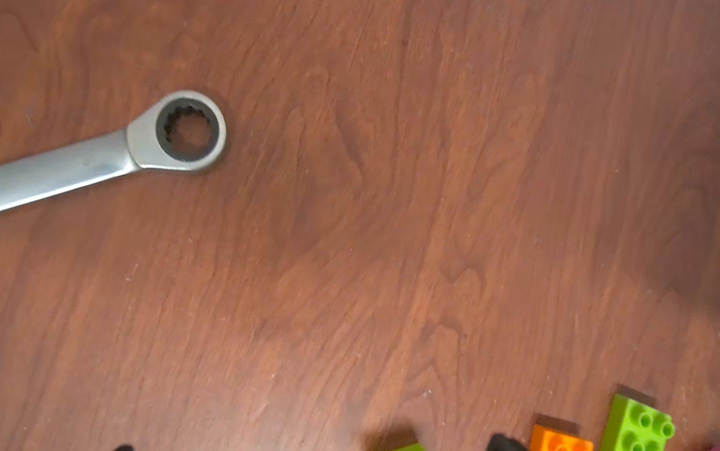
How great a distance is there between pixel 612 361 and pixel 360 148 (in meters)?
0.195

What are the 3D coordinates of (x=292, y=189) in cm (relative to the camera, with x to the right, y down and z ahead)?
(-3.8, -1.7, 20.2)

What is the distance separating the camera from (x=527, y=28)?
249 millimetres

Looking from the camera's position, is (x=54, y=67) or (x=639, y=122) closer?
(x=54, y=67)

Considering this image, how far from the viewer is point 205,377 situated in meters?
0.183

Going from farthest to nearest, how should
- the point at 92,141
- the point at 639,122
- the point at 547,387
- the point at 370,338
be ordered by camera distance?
the point at 639,122 → the point at 547,387 → the point at 370,338 → the point at 92,141

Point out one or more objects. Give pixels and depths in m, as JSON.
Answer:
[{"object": "metal wrench", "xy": [20, 181], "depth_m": 0.157}]

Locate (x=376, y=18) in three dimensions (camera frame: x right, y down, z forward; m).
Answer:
(0.008, -0.109, 0.222)

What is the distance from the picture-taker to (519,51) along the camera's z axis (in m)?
0.247

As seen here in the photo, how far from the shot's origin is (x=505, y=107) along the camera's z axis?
0.791 ft

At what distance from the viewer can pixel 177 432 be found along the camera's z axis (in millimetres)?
177

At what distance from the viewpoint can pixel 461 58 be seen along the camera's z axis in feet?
0.773

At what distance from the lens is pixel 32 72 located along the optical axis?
17.0 cm

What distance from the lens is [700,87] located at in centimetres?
28.1

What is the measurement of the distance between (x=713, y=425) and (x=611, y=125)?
0.618 ft

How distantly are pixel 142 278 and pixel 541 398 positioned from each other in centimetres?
23.1

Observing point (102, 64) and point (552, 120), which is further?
point (552, 120)

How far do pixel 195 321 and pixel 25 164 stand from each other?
4.05 inches
